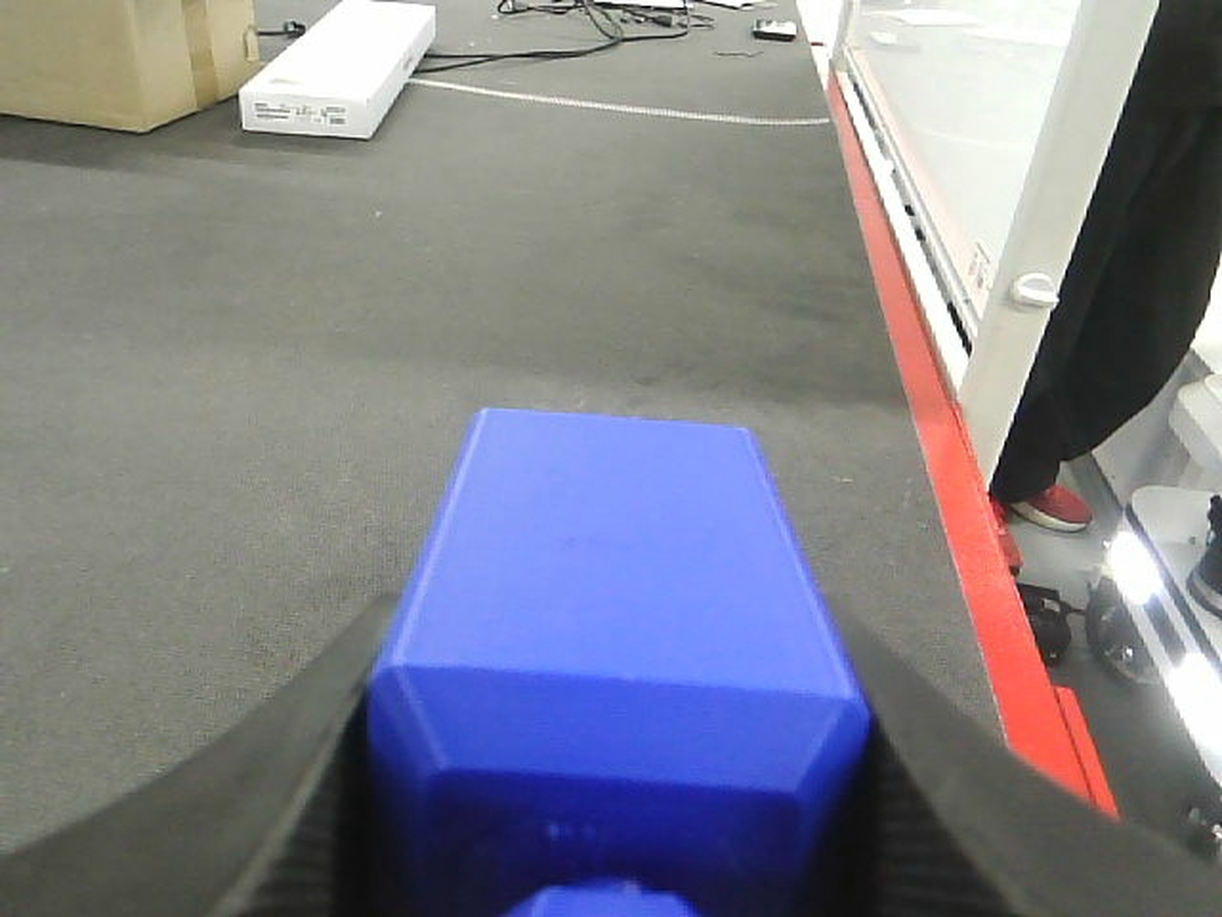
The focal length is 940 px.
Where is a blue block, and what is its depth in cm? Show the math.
Position in the image: (613, 688)
Endpoints: (377, 663), (848, 663)
Size in pixels = 848 - 377 = 471 px
Physical size: about 4.5 cm
Depth = focal length * physical size / size in pixels = 940 * 4.5 / 471 = 9.0 cm
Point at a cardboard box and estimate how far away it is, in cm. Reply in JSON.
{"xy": [128, 65], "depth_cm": 97.5}
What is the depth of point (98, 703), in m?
0.386
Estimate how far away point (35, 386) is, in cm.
58.3
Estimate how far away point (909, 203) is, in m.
0.958
